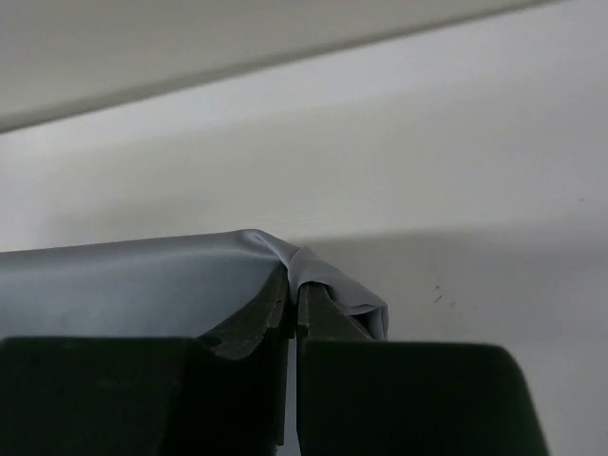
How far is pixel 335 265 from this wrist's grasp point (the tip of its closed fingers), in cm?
27.4

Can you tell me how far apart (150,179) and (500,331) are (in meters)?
0.468

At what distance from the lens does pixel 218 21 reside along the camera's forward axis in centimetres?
39.2

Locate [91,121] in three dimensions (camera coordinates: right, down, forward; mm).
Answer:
(-341, -161, 569)

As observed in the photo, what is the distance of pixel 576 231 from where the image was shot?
1.156ft

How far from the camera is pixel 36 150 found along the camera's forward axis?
0.597 m

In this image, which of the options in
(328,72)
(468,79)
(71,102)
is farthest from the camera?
(71,102)

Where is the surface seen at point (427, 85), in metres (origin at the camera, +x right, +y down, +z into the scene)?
(0.129, -0.157, 0.419)

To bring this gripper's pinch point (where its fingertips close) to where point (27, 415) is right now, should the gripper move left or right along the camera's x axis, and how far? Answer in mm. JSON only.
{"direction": "left", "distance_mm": 17}

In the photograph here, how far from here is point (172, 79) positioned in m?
0.498

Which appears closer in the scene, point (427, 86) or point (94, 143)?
point (427, 86)

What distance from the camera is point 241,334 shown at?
0.079 meters

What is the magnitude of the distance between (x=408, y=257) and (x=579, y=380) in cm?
18.6

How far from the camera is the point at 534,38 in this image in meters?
0.391

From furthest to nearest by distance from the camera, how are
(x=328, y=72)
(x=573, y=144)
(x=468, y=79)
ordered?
(x=328, y=72)
(x=468, y=79)
(x=573, y=144)

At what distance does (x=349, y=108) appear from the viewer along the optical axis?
0.443 metres

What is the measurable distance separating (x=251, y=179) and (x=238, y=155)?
0.038m

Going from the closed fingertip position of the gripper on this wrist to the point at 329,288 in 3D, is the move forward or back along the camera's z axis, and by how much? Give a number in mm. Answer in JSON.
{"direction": "back", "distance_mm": 25}

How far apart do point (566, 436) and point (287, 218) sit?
1.134 feet

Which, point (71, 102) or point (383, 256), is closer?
point (383, 256)

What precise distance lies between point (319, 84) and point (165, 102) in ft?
0.754

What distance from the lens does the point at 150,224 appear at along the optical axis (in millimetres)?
505

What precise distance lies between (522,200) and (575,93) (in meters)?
0.121

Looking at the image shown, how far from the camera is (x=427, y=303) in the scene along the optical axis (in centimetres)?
38.4

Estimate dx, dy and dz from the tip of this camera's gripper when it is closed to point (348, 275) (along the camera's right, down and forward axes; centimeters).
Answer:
(4.5, 3.6, 26.4)

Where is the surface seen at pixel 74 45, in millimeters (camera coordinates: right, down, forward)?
(-269, -203, 416)
